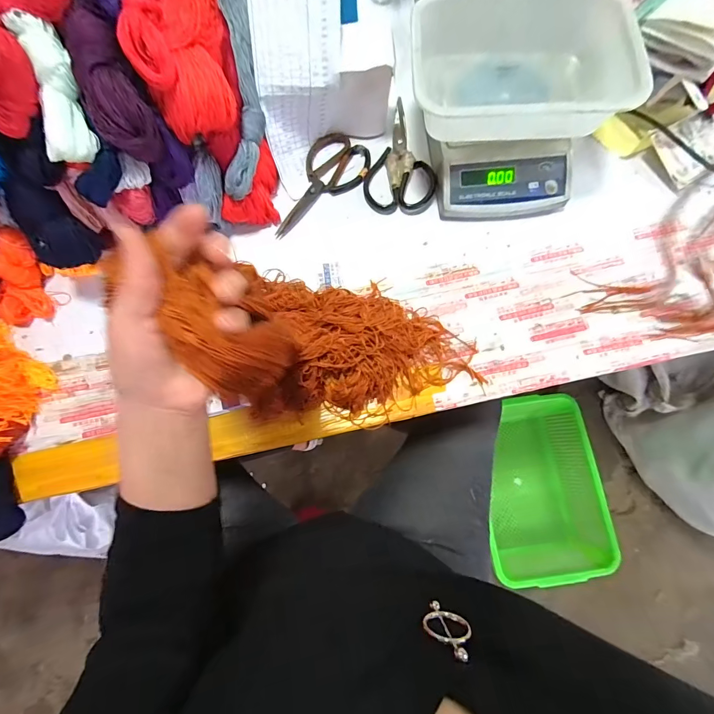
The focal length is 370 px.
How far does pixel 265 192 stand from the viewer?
1.811 ft

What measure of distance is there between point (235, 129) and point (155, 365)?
1.346 feet

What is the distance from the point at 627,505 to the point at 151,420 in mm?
1313

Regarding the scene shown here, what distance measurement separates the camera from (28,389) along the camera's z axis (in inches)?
19.40

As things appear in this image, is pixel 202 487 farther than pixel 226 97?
No

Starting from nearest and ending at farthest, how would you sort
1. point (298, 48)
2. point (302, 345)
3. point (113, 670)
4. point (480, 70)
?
1. point (113, 670)
2. point (302, 345)
3. point (298, 48)
4. point (480, 70)

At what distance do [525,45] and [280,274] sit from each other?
507 millimetres

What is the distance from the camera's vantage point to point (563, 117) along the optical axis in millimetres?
483

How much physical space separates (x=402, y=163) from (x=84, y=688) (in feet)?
2.25

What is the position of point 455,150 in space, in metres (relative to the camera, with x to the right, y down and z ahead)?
(0.142, -0.300, 0.548)

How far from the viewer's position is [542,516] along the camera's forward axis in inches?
41.02

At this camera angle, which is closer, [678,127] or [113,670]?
[113,670]

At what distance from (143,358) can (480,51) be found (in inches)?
26.22

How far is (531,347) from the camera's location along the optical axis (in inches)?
20.55

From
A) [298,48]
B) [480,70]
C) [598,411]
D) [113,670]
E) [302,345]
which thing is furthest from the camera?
[598,411]

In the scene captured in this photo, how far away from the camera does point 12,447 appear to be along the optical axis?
472 mm

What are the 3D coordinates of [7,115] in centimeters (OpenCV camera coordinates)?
(-38.0, -26.2, 38.8)

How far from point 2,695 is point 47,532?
2.733 ft

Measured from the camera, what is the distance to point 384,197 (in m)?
0.58

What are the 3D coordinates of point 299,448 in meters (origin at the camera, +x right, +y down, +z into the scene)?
(-0.165, 0.263, 1.039)

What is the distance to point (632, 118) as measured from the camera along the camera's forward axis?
61.8 centimetres

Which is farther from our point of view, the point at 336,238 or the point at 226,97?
the point at 336,238

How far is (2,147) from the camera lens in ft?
1.35
